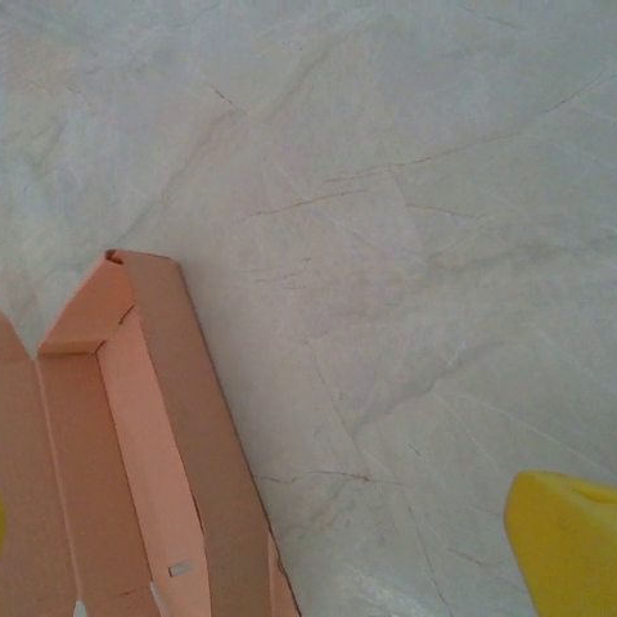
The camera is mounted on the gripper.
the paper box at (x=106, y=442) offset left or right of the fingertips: Left: 0.085 meters.
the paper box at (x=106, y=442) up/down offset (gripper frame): Down: 0.131 meters.
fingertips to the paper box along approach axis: 0.166 meters.
